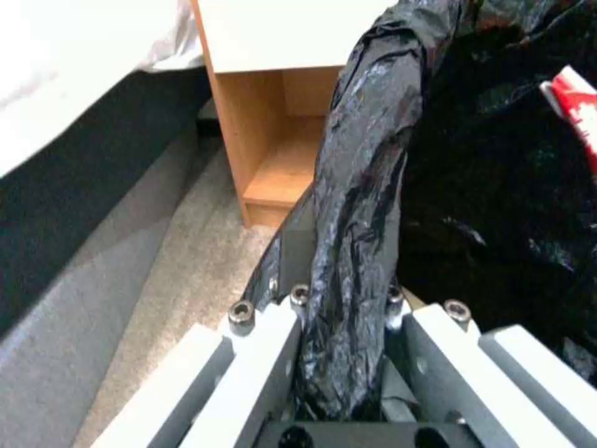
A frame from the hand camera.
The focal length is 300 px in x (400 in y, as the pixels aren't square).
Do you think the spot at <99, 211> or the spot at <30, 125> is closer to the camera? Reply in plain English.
Pretty sure it's the spot at <30, 125>.
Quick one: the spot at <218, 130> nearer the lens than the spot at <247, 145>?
no
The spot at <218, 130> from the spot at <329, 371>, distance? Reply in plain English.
Best guess: 101.6 cm.
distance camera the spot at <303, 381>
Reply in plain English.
That's 8.6 cm.
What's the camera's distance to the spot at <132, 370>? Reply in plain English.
I'd estimate 52.7 cm.
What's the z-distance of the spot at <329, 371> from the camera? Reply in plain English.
8.7 cm from the camera.
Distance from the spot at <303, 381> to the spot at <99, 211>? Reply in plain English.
About 49.8 cm.
